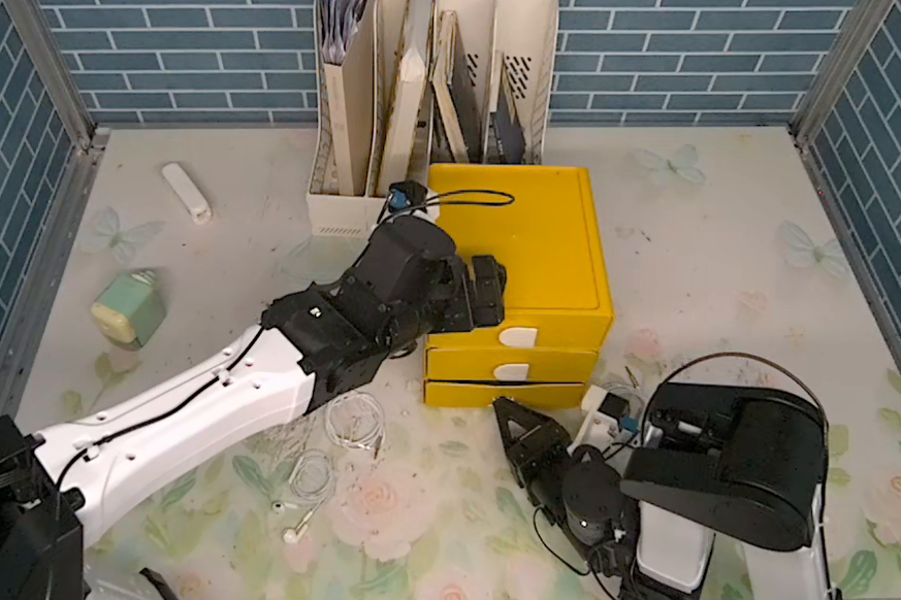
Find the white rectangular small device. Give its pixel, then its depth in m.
(198, 209), 1.095 m
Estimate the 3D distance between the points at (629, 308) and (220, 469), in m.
0.557
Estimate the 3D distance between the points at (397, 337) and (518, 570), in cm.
36.0
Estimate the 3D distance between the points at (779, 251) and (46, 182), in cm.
110.6
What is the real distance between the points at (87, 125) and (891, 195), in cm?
122.4
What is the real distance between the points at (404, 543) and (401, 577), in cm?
3.5
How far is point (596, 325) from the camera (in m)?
0.768
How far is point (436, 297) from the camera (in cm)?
70.1
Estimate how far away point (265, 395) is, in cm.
52.0
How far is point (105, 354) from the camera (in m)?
0.975
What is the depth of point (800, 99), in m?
1.240
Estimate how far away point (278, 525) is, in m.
0.842
